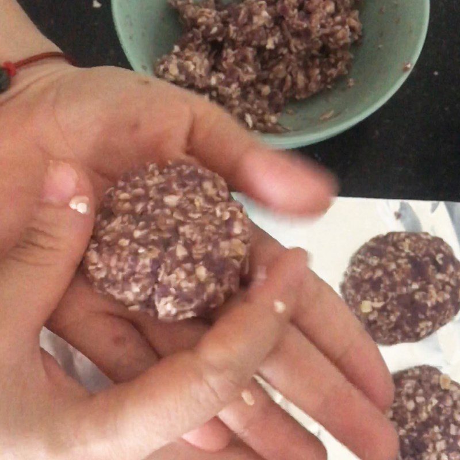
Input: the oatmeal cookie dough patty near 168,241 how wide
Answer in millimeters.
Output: 60 mm
